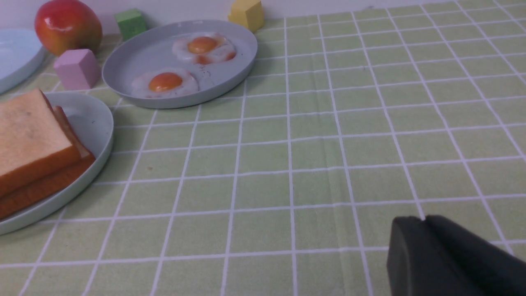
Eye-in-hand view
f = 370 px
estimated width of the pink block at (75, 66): 4.6 cm
